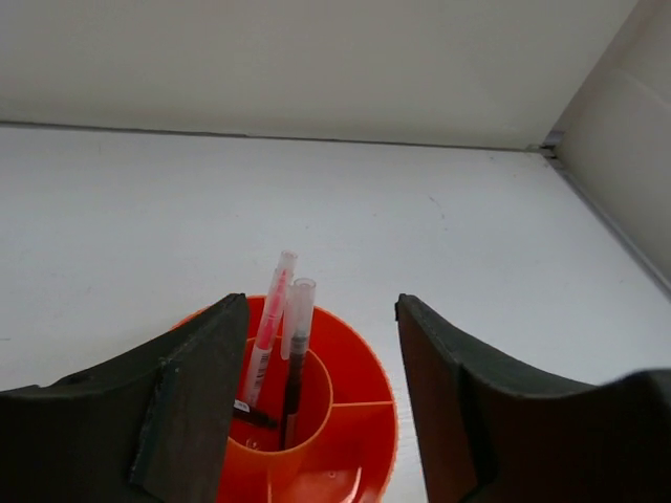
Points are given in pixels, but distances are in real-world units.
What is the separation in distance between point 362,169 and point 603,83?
17.20 inches

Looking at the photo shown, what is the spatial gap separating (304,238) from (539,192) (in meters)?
0.387

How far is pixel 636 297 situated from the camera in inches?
19.77

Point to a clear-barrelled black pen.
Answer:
(296, 335)

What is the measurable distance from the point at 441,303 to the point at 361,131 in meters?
0.303

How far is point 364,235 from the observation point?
46.4 centimetres

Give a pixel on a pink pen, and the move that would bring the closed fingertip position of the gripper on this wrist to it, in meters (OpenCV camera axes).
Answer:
[271,320], offset (-0.028, 0.015, 0.058)

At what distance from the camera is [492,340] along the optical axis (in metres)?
0.405

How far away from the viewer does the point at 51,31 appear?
41.8cm

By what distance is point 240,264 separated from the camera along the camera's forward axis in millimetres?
398

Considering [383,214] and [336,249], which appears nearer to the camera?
[336,249]

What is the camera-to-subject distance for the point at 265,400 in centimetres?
22.6

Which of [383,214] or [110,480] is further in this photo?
[383,214]

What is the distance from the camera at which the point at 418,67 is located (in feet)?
1.795

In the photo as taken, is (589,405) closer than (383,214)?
Yes

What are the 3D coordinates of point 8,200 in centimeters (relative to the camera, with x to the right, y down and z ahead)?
(-31.5, -5.4, 38.7)

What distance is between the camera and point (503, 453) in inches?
2.30

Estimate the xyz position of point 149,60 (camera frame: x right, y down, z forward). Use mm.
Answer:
(-214, -223, 460)

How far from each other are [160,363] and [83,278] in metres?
0.324
